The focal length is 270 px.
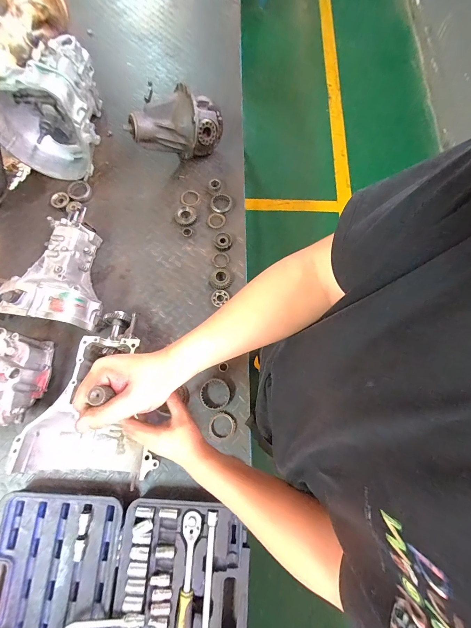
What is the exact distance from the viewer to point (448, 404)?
16.2cm

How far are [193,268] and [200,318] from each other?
162 mm

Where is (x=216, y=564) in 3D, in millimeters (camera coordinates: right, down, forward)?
(-41, 536, 571)

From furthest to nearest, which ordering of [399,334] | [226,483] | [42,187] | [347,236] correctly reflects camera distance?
1. [42,187]
2. [226,483]
3. [347,236]
4. [399,334]

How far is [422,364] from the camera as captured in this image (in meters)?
0.18

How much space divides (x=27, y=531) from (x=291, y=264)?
2.646 ft

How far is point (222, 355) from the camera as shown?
32.7cm

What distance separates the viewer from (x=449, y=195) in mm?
180

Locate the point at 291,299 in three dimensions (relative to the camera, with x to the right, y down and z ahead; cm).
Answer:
(6.7, -1.8, 31.7)

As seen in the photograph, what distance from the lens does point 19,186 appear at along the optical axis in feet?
2.83

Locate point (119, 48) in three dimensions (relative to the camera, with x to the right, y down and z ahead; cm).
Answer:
(-47.1, -107.3, 108.0)

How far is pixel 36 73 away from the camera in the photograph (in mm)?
662

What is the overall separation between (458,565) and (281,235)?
5.418 ft

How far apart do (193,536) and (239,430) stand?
232mm

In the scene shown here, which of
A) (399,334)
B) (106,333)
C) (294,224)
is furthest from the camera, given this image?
(294,224)

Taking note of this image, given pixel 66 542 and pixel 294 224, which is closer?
pixel 66 542

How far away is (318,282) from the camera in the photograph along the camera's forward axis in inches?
12.31

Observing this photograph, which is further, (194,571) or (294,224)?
(294,224)

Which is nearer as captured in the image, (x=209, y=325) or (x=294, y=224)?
(x=209, y=325)

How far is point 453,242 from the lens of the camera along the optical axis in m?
0.17

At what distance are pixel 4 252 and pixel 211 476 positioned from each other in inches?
38.30

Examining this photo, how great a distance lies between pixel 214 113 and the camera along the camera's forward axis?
31.92 inches

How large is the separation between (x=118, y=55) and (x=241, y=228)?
36.79 inches
